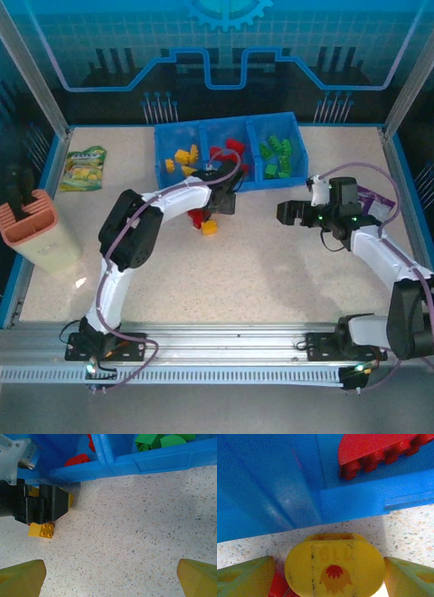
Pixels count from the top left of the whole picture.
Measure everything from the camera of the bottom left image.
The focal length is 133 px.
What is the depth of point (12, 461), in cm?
18.6
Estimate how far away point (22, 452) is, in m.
0.196
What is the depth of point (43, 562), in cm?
9.3
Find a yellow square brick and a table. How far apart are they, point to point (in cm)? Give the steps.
Yellow square brick: pixel (41, 530), depth ≈ 27.3 cm
Table: pixel (135, 535), depth ≈ 21.1 cm
Difference across the image ≈ 18.2 cm
Depth difference = 27.3 − 21.1 = 6.2 cm
Total distance = √(difference across the image² + depth difference²) = √(18.2² + 6.2²) = 19.2 cm
